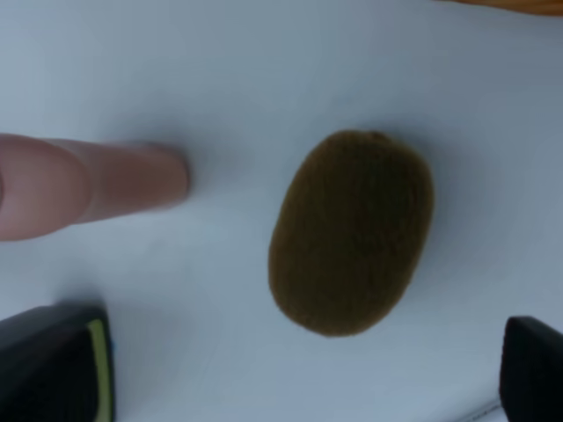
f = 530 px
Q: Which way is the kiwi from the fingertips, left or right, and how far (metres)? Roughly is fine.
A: right: 0.02 meters
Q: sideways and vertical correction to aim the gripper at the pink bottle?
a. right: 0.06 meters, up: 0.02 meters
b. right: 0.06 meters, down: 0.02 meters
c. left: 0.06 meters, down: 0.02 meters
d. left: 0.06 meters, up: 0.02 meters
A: d
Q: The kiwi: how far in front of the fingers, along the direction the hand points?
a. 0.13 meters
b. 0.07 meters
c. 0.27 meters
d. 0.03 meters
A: b
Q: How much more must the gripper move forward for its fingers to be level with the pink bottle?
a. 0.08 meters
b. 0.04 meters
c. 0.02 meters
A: b
